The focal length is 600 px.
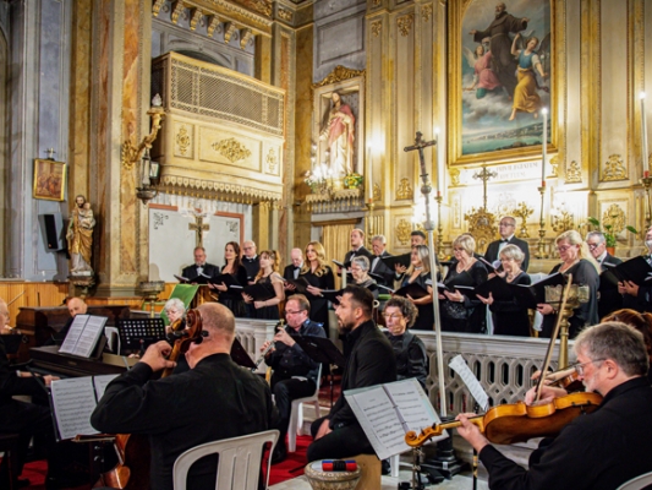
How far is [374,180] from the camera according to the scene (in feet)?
36.5

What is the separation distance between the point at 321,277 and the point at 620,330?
5481 mm

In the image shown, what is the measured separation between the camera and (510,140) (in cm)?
962

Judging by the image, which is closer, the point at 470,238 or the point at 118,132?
the point at 470,238

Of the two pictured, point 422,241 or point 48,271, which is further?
point 48,271

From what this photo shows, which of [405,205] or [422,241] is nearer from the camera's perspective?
[422,241]

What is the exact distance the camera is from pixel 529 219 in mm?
9340

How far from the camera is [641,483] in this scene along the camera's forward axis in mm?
1975

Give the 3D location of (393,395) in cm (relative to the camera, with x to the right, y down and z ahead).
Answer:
(34, 76, 304)

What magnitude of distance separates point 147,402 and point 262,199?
971 centimetres

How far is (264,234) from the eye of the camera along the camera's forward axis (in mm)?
12459

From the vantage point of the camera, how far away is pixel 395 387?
10.0 ft

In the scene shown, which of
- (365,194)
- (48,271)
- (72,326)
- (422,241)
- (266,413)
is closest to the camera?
(266,413)

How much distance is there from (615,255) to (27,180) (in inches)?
346

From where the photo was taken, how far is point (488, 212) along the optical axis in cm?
951

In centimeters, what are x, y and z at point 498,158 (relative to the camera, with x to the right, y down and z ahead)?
(282, -141, 970)

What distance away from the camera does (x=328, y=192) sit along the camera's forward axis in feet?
39.1

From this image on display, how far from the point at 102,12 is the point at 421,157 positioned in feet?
25.2

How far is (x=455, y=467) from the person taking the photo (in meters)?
4.50

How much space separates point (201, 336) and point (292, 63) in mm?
11174

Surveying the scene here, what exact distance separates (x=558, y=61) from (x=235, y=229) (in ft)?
22.1

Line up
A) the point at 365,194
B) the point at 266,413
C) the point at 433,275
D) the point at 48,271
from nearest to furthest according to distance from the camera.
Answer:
the point at 266,413 < the point at 433,275 < the point at 48,271 < the point at 365,194

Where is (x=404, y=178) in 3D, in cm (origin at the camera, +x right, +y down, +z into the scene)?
(142, -120, 1080)
